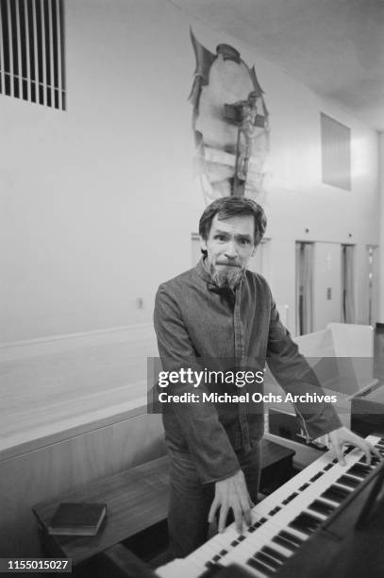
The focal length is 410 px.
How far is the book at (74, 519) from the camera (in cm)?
140.3
